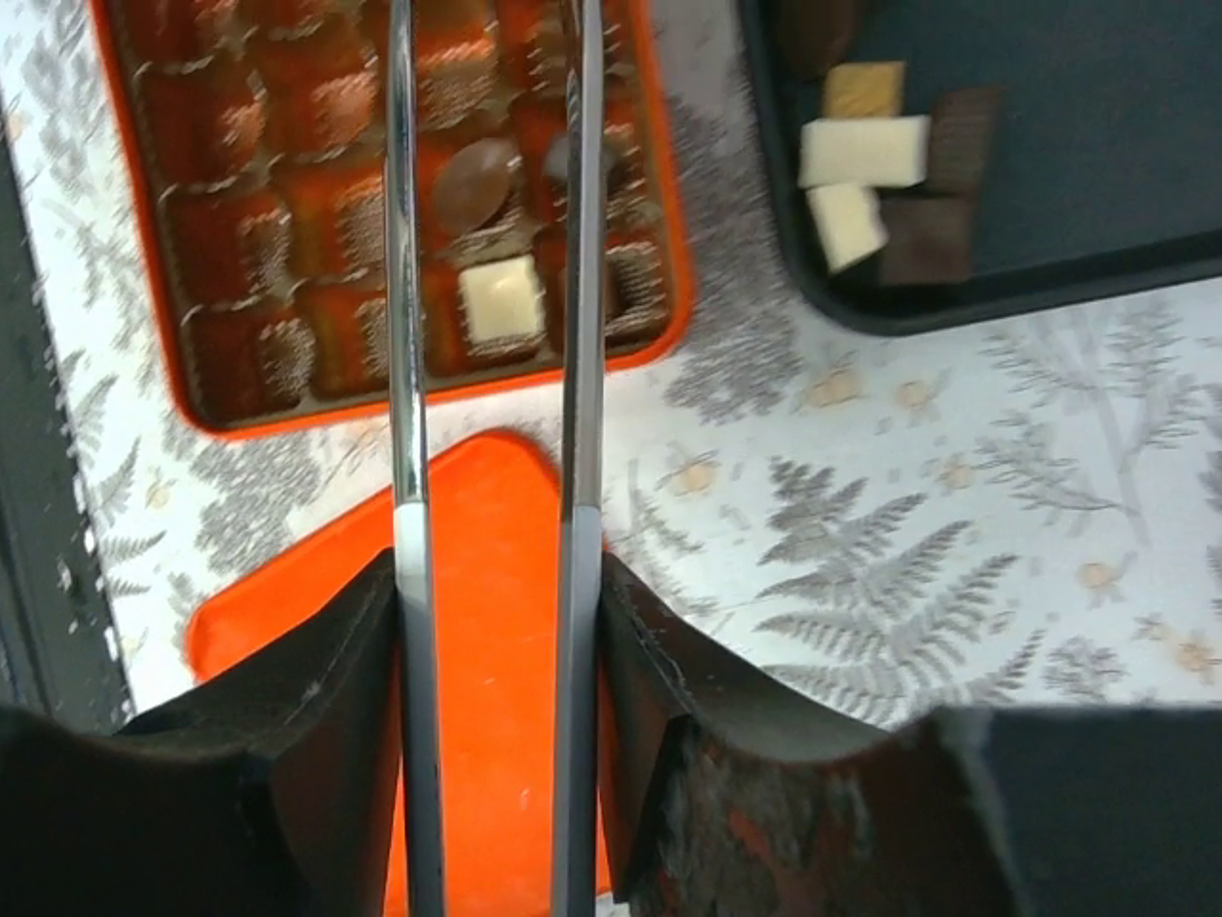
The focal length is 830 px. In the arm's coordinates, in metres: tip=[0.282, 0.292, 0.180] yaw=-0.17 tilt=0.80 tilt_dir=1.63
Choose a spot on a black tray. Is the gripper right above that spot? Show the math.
Black tray: at (1146, 182)
Where the gripper would land: (606, 470)
Error right in the image ≈ 0.176 m
Error up in the image ≈ 0.098 m
Image right, in the arm's axes = (cos(yaw), sin(yaw)) = (cos(-0.17), sin(-0.17)) = (0.986, -0.169)
Image up, in the arm's axes = (-sin(yaw), cos(yaw)) = (0.169, 0.986)
Move = error right × image right + error up × image up = 0.176 × (0.986, -0.169) + 0.098 × (0.169, 0.986) = (0.190, 0.067) m
New position = tip + move = (0.282, 0.292) + (0.190, 0.067) = (0.472, 0.359) m
Distance to move = √(0.190² + 0.067²) = 0.201 m
Lined up (within 0.02 m)? 0.201 ≥ 0.02, so no
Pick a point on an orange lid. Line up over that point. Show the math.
Orange lid: at (493, 478)
Where the gripper would land: (606, 470)
Error right in the image ≈ -0.043 m
Error up in the image ≈ -0.003 m
Image right, in the arm's axes = (cos(yaw), sin(yaw)) = (cos(-0.17), sin(-0.17)) = (0.986, -0.169)
Image up, in the arm's axes = (-sin(yaw), cos(yaw)) = (0.169, 0.986)
Move = error right × image right + error up × image up = -0.043 × (0.986, -0.169) + (-0.003) × (0.169, 0.986) = (-0.043, 0.004) m
New position = tip + move = (0.282, 0.292) + (-0.043, 0.004) = (0.239, 0.296) m
Distance to move = √((-0.043)² + 0.004²) = 0.043 m
Lined up before moving (within 0.02 m)? 0.043 ≥ 0.02, so no
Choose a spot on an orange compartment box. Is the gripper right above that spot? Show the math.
Orange compartment box: at (245, 77)
Where the gripper would land: (606, 470)
Error right in the image ≈ -0.120 m
Error up in the image ≈ 0.140 m
Image right, in the arm's axes = (cos(yaw), sin(yaw)) = (cos(-0.17), sin(-0.17)) = (0.986, -0.169)
Image up, in the arm's axes = (-sin(yaw), cos(yaw)) = (0.169, 0.986)
Move = error right × image right + error up × image up = -0.120 × (0.986, -0.169) + 0.140 × (0.169, 0.986) = (-0.095, 0.158) m
New position = tip + move = (0.282, 0.292) + (-0.095, 0.158) = (0.187, 0.450) m
Distance to move = √((-0.095)² + 0.158²) = 0.184 m
Lined up (within 0.02 m)? 0.184 ≥ 0.02, so no
